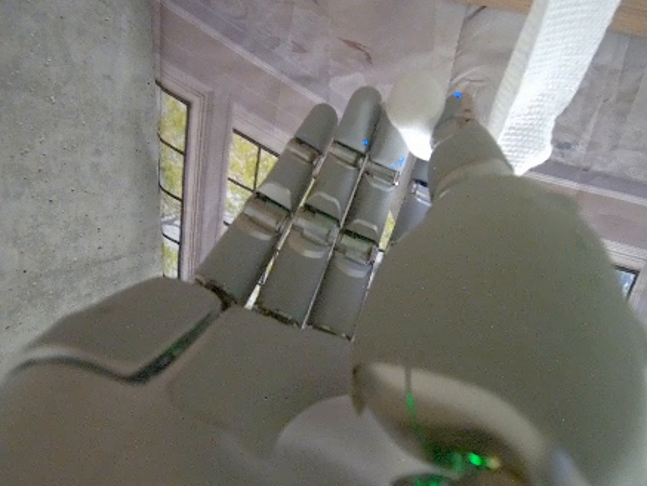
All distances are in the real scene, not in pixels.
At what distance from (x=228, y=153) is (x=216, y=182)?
0.053m

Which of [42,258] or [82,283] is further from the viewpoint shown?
[82,283]

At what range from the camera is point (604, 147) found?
46.2 cm

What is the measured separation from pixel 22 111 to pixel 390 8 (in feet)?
1.772

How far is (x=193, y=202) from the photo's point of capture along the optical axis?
609 millimetres

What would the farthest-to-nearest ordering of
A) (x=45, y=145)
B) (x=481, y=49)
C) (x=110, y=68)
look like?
1. (x=110, y=68)
2. (x=45, y=145)
3. (x=481, y=49)

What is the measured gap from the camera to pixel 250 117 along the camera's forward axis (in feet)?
1.812

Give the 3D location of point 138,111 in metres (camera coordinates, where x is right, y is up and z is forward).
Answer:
(-0.370, 0.243, 0.703)

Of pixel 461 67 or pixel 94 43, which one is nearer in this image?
pixel 461 67

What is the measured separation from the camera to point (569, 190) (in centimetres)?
47.3

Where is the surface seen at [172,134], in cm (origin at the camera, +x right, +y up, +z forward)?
(-25.7, 17.2, 59.2)

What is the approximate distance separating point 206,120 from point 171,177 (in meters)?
0.117

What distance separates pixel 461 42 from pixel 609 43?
0.206 metres

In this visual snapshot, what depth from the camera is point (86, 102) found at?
1.935 feet

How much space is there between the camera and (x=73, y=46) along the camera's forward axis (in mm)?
548

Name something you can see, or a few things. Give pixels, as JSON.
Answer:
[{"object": "strip", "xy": [560, 49]}]

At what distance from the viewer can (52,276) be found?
1.935ft

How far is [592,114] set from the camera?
462 mm
